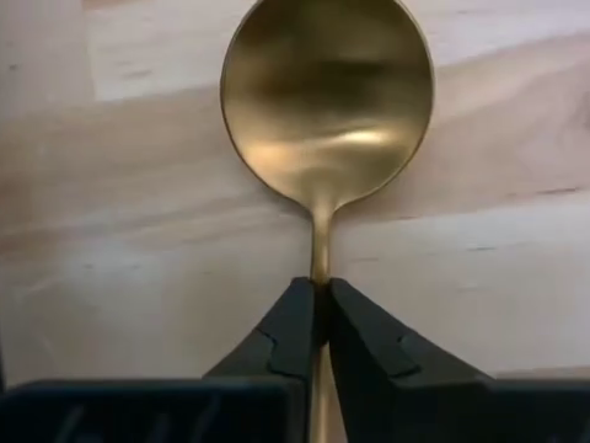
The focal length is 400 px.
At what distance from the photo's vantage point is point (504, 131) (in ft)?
0.344

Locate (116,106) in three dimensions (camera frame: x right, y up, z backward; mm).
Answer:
(-53, 34, -115)

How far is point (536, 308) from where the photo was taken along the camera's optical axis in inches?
4.24

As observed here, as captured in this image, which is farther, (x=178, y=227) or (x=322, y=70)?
(x=178, y=227)

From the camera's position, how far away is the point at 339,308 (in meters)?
0.085

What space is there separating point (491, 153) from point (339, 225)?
1.72 inches

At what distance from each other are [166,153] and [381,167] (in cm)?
6.1

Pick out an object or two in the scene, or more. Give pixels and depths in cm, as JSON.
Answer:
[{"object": "gold spoon", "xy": [326, 105], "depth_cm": 9.8}]

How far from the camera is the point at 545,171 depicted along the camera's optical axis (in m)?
0.105

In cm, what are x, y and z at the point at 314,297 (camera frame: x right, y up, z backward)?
(0.4, -1.7, -9.2)

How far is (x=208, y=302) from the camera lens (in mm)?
117

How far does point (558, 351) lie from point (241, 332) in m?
0.087

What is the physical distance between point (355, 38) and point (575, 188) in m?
0.069

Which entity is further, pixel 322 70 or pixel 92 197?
pixel 92 197

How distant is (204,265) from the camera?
4.59 inches

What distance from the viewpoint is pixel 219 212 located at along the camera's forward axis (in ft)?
0.376

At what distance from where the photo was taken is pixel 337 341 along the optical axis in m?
0.086
